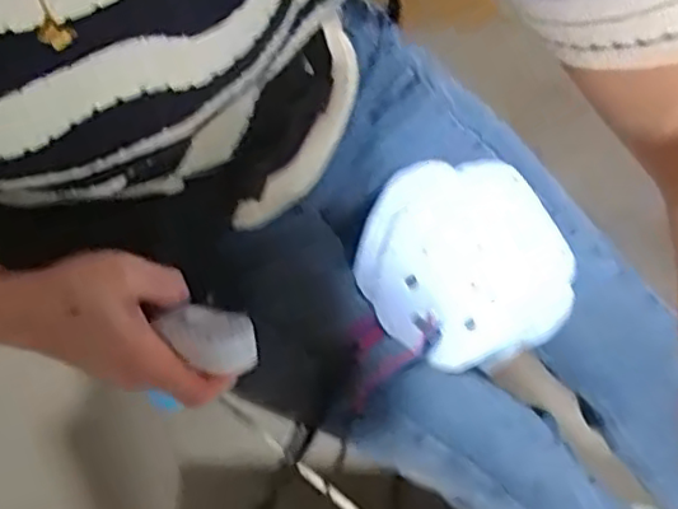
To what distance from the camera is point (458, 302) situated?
575mm

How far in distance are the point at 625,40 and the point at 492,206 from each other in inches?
14.95

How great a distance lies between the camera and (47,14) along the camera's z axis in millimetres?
265

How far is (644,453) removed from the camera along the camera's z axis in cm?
66.3

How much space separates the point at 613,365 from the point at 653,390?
4.0 centimetres

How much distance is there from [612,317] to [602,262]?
0.043 m

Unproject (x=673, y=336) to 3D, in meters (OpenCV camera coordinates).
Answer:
(0.257, 0.063, 0.595)

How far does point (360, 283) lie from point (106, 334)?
0.252 m

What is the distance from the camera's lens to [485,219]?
1.910 feet

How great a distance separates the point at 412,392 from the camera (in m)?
0.552

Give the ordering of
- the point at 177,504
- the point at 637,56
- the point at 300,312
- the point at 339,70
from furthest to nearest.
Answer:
the point at 177,504
the point at 300,312
the point at 339,70
the point at 637,56

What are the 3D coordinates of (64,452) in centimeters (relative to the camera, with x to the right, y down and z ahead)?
(-32.4, 23.4, 88.0)

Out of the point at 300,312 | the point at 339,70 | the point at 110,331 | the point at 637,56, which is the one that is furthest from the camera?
the point at 300,312

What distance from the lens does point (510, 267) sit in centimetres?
58.3

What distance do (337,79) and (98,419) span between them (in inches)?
22.61

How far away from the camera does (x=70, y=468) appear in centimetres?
87.2

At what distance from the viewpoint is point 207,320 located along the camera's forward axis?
0.371 m

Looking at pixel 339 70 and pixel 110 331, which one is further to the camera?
pixel 339 70

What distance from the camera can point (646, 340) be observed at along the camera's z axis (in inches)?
23.46

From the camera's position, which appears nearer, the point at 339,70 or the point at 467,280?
the point at 339,70

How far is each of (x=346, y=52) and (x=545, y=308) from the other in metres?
0.243

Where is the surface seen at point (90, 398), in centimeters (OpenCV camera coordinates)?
(-30.1, 17.5, 90.6)

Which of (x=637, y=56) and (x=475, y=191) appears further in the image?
(x=475, y=191)
